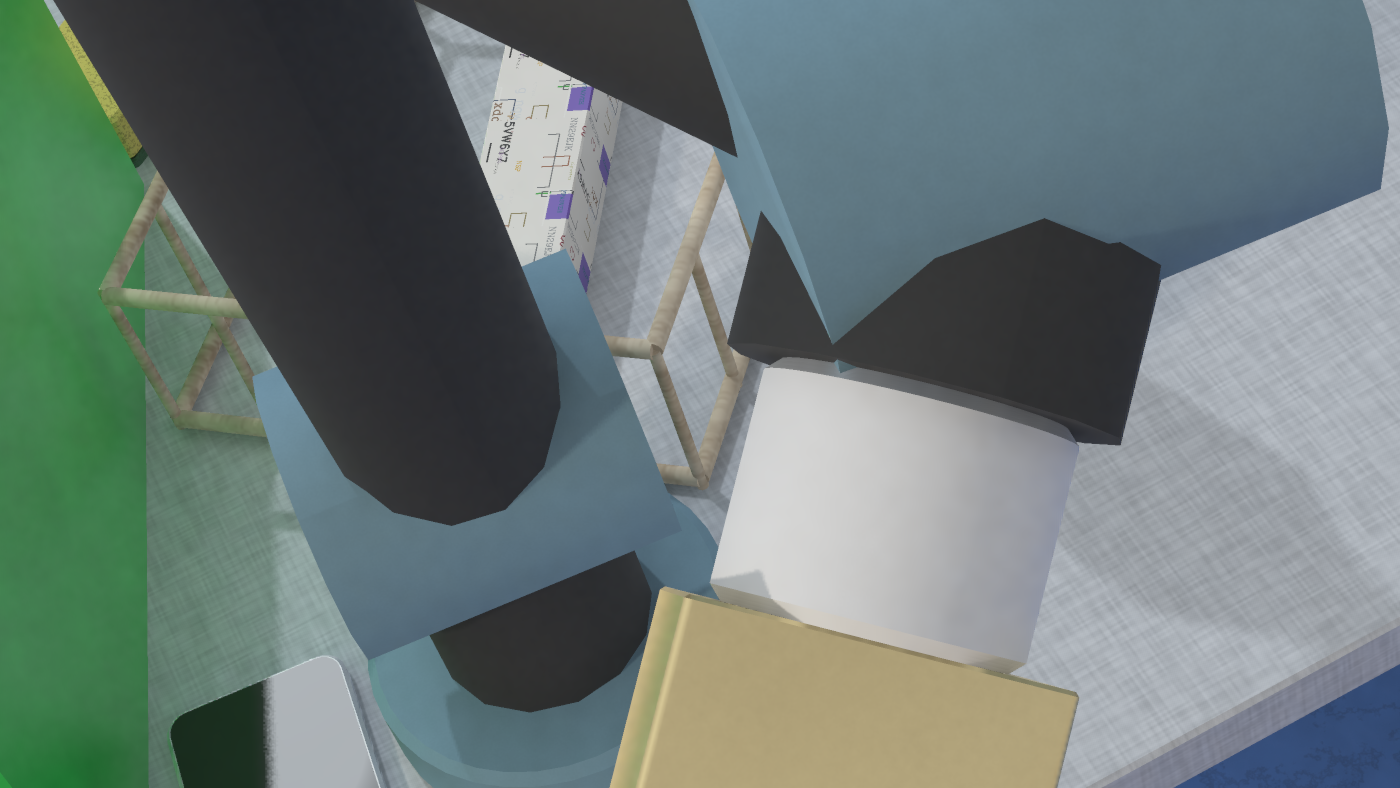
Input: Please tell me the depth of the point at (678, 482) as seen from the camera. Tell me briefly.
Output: About 117.9 cm from the camera.
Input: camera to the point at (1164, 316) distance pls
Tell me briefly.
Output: About 118.4 cm from the camera.
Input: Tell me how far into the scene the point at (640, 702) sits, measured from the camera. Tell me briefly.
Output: 60.2 cm or so.
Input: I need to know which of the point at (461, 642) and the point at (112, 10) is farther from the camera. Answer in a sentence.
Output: The farther one is the point at (461, 642).
